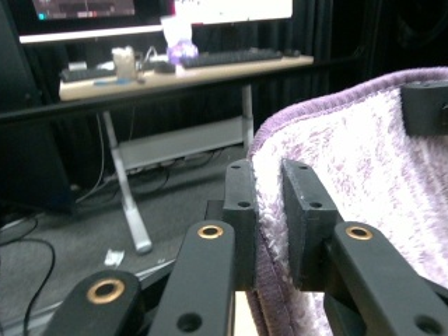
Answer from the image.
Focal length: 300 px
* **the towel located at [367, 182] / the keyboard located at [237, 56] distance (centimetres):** 134.5
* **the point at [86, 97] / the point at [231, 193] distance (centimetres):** 103.4
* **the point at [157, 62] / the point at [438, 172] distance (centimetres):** 128.8
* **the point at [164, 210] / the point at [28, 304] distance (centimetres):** 70.1
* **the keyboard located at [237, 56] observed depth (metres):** 1.372
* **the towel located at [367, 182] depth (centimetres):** 12.8
